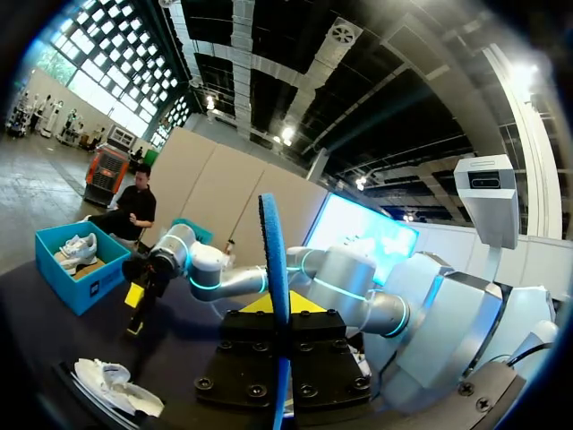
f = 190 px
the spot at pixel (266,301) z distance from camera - 0.1 meters
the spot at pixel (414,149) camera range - 4.4 meters
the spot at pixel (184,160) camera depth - 2.2 meters
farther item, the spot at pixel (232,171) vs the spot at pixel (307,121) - The spot at pixel (307,121)
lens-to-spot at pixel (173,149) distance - 2.2 meters
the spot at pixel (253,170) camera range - 2.2 meters
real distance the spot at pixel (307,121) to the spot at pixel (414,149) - 3.7 meters
